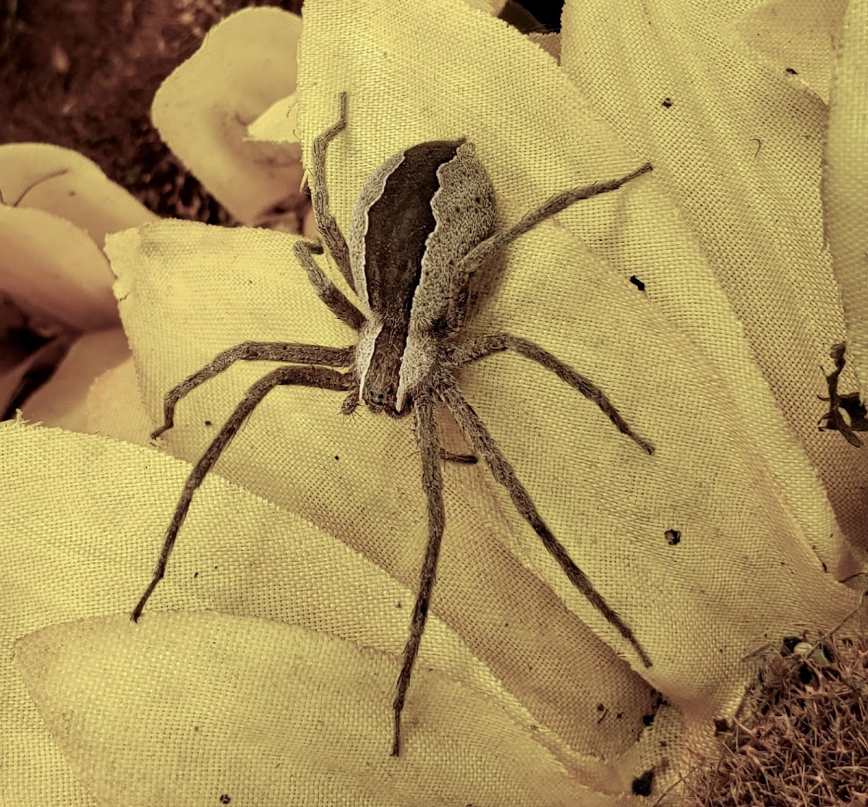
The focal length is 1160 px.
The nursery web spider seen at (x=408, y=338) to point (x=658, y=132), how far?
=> 0.7 inches.
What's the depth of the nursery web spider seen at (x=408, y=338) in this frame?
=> 2.7 inches.
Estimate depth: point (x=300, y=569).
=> 2.3 inches.
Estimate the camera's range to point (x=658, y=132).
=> 2.4 inches.
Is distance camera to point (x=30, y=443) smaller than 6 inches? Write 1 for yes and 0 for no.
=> 1
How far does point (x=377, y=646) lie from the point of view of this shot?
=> 2.4 inches.
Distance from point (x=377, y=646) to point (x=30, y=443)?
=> 0.8 inches.
